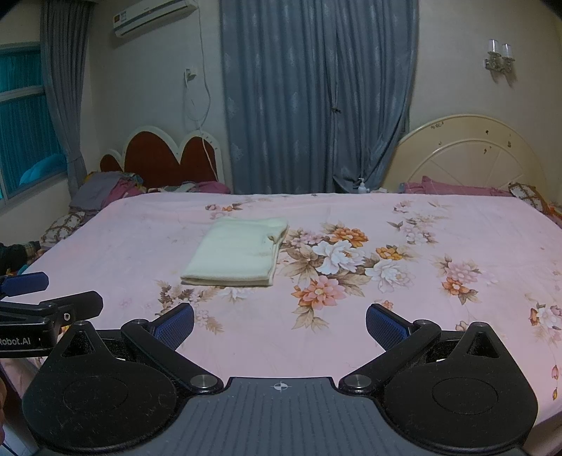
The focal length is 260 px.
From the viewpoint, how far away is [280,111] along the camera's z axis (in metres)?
1.649

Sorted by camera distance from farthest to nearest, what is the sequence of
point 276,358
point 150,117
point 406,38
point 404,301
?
point 150,117 > point 406,38 > point 404,301 > point 276,358

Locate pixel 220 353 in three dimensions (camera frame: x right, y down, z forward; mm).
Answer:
(-88, 159, 338)

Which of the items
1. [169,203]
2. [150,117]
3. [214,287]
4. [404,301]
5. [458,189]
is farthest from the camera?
[150,117]

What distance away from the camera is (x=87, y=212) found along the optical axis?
1.589m

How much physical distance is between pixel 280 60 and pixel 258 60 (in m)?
0.152

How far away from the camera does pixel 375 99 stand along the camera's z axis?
4.964 ft

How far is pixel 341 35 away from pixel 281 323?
1.826 m

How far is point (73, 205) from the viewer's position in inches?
63.78

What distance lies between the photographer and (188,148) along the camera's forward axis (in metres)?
1.861

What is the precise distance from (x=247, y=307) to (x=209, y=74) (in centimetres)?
188.6

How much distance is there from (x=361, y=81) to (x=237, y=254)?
5.192 ft

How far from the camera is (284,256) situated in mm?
553

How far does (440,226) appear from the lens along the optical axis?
2.005 ft

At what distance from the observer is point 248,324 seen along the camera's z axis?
0.389 m

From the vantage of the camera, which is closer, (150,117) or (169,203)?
(169,203)

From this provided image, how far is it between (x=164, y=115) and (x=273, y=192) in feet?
3.687

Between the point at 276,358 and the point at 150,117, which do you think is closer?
the point at 276,358

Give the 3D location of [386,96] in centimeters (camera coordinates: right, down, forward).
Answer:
(70.7, -98.6, 148.9)

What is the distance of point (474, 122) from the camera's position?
1399 mm

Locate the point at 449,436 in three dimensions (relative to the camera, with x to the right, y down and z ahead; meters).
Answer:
(0.035, 0.041, 0.034)

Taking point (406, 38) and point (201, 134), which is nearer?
point (406, 38)

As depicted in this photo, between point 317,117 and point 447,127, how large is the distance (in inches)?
37.95
